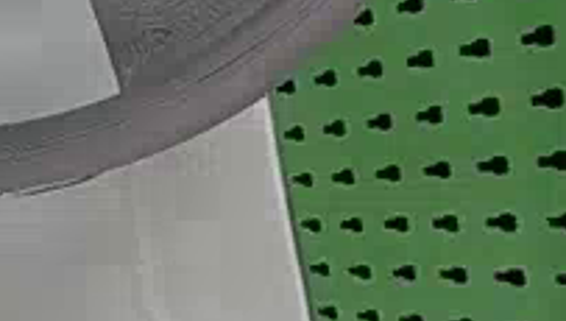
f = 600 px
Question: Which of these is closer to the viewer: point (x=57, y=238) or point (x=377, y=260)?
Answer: Pretty sure it's point (x=57, y=238).

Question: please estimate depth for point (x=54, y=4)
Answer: Point (x=54, y=4) sits about 45.6cm away.

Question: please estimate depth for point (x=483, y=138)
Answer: About 53.0cm from the camera.

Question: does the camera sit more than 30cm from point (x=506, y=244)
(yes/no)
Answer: Yes

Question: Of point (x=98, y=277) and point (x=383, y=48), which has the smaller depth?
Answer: The nearer one is point (x=98, y=277).

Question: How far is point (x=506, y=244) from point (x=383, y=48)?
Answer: Approximately 20.4cm.

